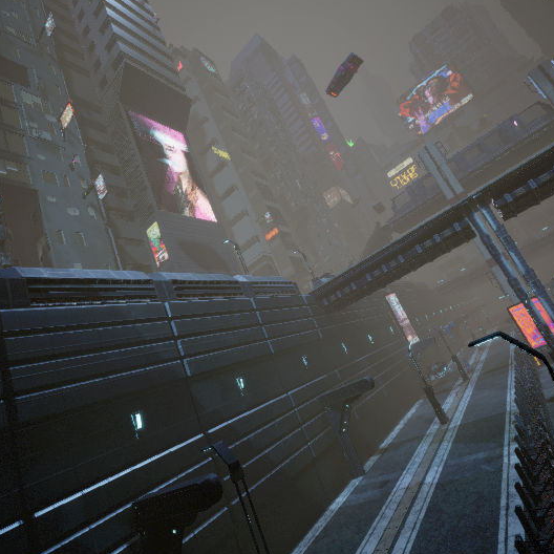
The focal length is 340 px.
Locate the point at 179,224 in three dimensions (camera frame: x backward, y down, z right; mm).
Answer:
(-36710, -5677, -10182)

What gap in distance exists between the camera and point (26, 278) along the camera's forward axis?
1255 cm

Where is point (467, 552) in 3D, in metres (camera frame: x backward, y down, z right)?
(-9.28, 7.94, 5.52)

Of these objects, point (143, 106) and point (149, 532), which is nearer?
point (149, 532)

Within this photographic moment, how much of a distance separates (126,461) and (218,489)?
4200 millimetres

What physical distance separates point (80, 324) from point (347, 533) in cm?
1331

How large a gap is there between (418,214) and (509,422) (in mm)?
34065

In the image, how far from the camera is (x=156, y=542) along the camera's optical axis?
1013 cm

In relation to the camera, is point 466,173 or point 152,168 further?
point 152,168

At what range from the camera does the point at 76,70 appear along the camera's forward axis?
42.3 m

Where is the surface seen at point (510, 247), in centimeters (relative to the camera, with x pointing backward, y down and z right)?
(-1890, -178, 1383)

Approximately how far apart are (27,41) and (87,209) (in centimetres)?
2058

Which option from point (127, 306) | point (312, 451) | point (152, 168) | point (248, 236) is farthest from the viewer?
point (248, 236)

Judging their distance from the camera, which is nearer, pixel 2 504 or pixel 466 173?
pixel 2 504

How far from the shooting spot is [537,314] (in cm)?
1803

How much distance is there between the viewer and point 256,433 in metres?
15.8

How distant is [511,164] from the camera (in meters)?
41.7

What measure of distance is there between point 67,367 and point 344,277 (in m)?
19.6

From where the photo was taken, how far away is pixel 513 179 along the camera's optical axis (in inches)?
735

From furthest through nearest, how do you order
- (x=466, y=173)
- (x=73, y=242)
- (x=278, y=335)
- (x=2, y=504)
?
(x=466, y=173) > (x=73, y=242) > (x=278, y=335) > (x=2, y=504)

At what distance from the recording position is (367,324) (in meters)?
31.8

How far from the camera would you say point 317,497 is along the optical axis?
55.2 feet

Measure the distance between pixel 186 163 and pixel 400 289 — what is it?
35.1m
